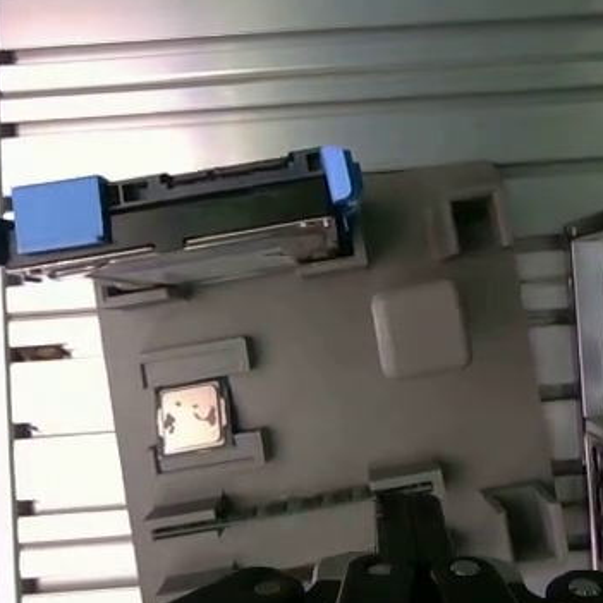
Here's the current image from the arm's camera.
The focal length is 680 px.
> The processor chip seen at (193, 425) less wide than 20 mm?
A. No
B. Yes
A
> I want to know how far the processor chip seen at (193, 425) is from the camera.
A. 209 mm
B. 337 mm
B
